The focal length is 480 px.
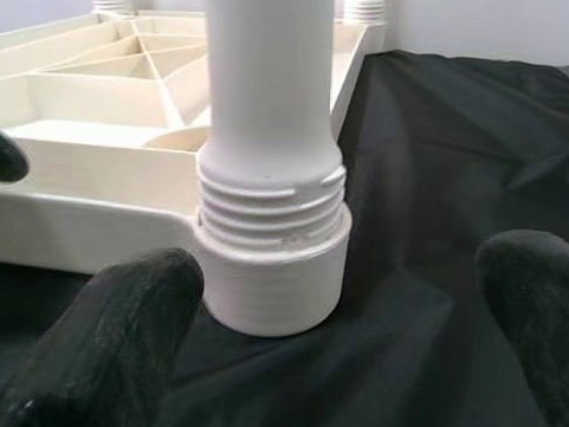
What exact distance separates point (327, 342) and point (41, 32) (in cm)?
45.0

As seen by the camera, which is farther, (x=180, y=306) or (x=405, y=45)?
(x=405, y=45)

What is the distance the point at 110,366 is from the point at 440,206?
0.240 metres

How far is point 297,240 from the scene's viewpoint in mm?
161

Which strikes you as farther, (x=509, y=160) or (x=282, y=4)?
(x=509, y=160)

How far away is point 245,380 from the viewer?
0.545ft

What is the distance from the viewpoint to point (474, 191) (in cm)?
28.8

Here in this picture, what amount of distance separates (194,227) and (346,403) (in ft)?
0.261

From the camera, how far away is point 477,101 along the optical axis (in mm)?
424

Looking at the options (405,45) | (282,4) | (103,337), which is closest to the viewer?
(103,337)

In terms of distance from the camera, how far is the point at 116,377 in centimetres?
6.3

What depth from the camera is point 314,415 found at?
15.4 cm

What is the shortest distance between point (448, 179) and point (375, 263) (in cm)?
10.6

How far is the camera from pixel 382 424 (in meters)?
0.152

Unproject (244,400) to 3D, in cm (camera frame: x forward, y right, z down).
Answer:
(15.9, -1.3, 6.2)

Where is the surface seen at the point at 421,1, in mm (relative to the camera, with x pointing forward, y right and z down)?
(556, 161, -248)

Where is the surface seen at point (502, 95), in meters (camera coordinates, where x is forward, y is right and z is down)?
(0.431, 0.199, -0.108)

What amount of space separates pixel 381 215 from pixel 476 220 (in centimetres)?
5.2

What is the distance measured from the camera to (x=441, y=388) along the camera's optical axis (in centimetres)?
16.4

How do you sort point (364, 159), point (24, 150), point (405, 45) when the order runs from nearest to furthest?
point (24, 150) < point (364, 159) < point (405, 45)

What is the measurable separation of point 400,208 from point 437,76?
0.282 meters

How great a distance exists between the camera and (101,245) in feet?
0.634

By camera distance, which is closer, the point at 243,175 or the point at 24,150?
the point at 243,175
